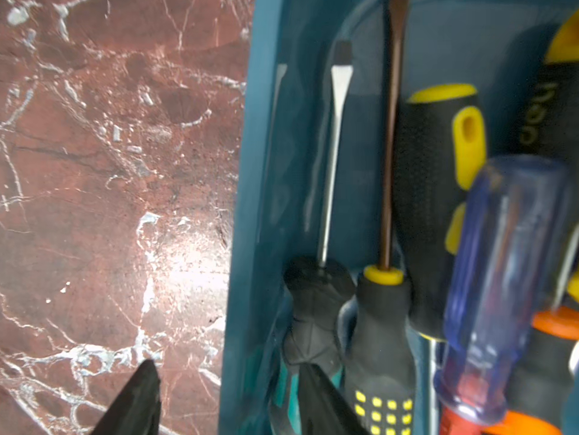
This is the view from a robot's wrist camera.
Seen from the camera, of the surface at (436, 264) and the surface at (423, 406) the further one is the surface at (423, 406).
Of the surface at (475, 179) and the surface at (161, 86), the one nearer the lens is the surface at (475, 179).
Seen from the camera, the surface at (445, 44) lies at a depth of 117 mm.
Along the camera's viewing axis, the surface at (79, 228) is 150 mm out.
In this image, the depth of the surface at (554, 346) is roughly 110 mm.
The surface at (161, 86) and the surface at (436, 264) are 128 mm apart.
